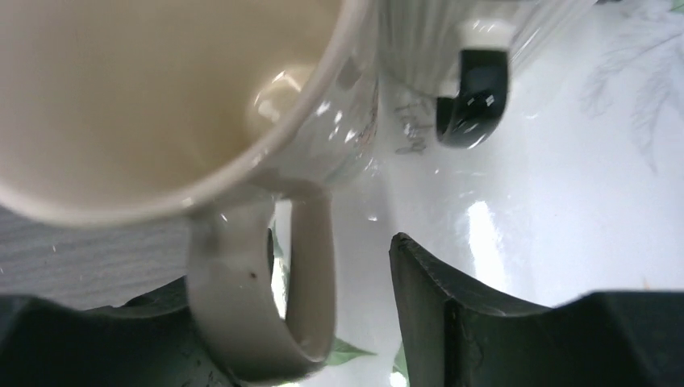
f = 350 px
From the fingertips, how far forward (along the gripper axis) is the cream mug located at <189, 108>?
Approximately 3.1 cm

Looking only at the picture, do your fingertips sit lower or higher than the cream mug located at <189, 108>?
Lower

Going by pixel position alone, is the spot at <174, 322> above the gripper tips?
No

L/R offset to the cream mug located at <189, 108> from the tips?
5.4 cm left

